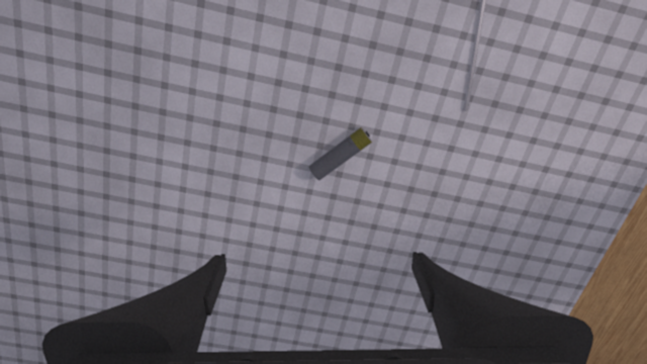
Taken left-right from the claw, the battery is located 16 millimetres to the right.
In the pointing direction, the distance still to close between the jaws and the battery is 150 millimetres.
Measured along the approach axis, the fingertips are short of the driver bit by 160 millimetres.
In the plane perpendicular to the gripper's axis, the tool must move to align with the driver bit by 109 millimetres to the right and 62 millimetres up.
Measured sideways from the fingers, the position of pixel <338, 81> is 15 millimetres to the right.
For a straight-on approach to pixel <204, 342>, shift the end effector 110 millimetres to the left and 202 millimetres down.
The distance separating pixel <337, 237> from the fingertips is 187 millimetres.
